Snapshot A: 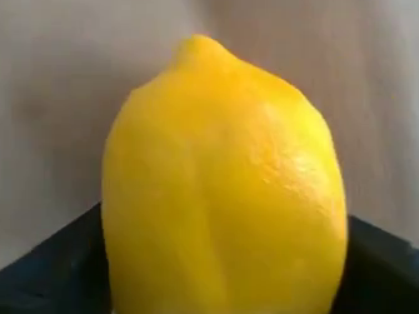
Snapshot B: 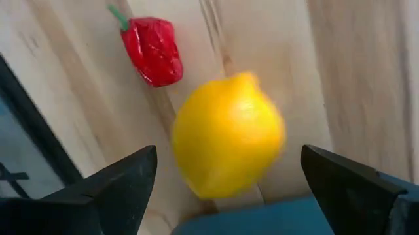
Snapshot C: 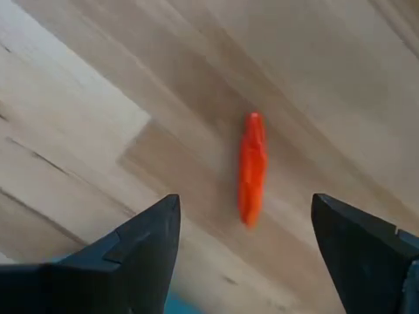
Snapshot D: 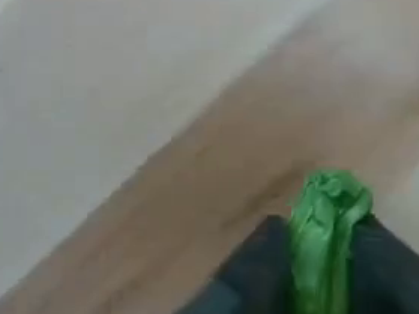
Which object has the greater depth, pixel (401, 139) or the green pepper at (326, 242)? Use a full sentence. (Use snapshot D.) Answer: From the camera's viewpoint, the farther of pixel (401, 139) and the green pepper at (326, 242) is pixel (401, 139).
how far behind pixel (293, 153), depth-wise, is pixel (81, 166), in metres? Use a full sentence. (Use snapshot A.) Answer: The distance from the camera to pixel (81, 166) exceeds that to pixel (293, 153) by 0.034 m.
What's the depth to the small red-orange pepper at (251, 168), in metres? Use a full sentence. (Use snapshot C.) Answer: The depth of the small red-orange pepper at (251, 168) is 0.136 m.
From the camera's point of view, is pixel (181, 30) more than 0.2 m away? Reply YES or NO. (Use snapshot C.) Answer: NO
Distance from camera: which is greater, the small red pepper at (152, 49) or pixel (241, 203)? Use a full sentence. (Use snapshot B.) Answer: Comparing the small red pepper at (152, 49) with pixel (241, 203), the object at greater depth is pixel (241, 203).
